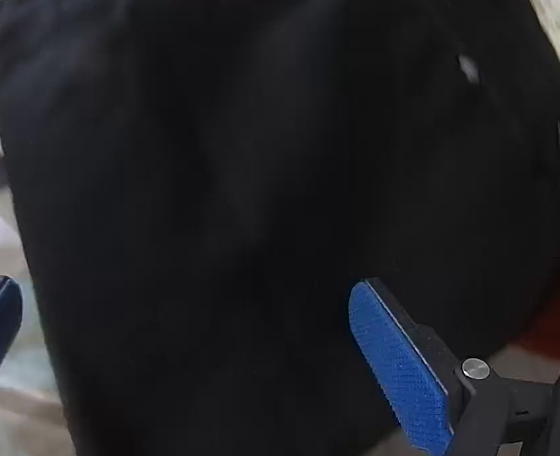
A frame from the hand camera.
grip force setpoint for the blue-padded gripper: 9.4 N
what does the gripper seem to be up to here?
It seems to be moving in to pick up or handle a piece of black fabric.

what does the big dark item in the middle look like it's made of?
It looks like soft woven fabric.

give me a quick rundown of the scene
A large piece of black cloth, possibly a garment, fills most of the view. A gripper finger with a blue textured pad is at the lower right, and part of another shows at the left edge. Pale, blurry material and a bit of reddish-orange show around the edges.

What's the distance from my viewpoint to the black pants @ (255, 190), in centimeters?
13.4

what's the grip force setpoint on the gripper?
9.4 N

